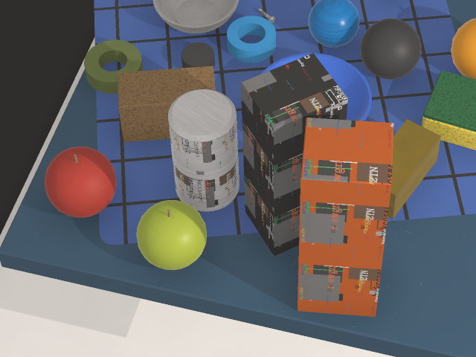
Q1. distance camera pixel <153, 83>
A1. It's about 1.30 meters away.

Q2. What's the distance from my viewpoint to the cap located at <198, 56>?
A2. Looks like 1.38 meters.

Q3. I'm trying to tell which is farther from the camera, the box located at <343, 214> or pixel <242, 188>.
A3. Pixel <242, 188>, it's more distant.

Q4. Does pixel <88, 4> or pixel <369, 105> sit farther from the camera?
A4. Pixel <88, 4>, I'd say.

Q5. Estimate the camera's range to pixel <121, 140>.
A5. The camera is 1.33 meters from pixel <121, 140>.

